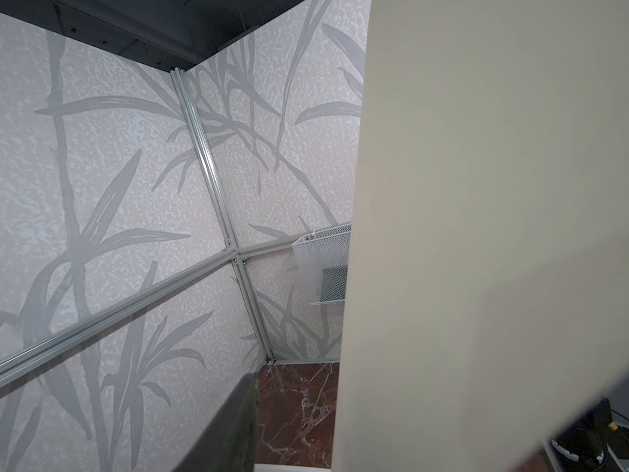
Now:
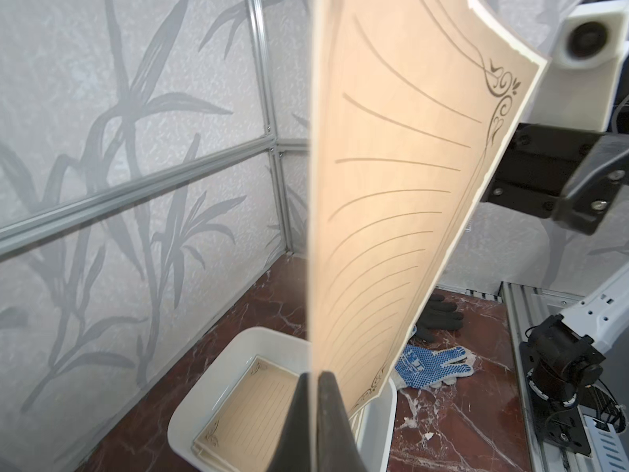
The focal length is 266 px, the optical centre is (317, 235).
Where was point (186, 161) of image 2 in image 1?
[142, 289]
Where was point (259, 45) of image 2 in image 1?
[210, 176]
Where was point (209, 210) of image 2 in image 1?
[171, 335]
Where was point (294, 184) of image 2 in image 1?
[262, 287]
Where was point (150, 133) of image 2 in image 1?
[102, 271]
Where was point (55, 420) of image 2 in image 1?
out of view
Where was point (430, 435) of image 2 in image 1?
out of view
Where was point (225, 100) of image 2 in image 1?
[181, 226]
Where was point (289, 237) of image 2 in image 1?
[267, 344]
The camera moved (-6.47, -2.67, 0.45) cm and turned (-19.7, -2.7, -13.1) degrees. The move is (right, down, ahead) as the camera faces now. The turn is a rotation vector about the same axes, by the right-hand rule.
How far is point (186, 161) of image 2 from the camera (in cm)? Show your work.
In image 1: (142, 289)
Lens distortion: small
Without the rotation = (142, 289) rotated by (19.7, 2.7, 13.1) degrees = (160, 158)
Shift in x = 160 - 186 = -26 px
Pixels from centre = 160 - 317 = -157 px
Depth = (focal length · move right - pixels from centre · move ahead) / shift = (266 · (-6.47) - (-157) · 0.45) / (-26) = (-1721.02 - (-70.65)) / (-26) = -1650.37 / (-26) = 63.5 cm
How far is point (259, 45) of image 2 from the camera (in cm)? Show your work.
In image 1: (210, 176)
Lens distortion: small, but non-square pixels can throw off triangulation
Depth ≈ 76.7 cm
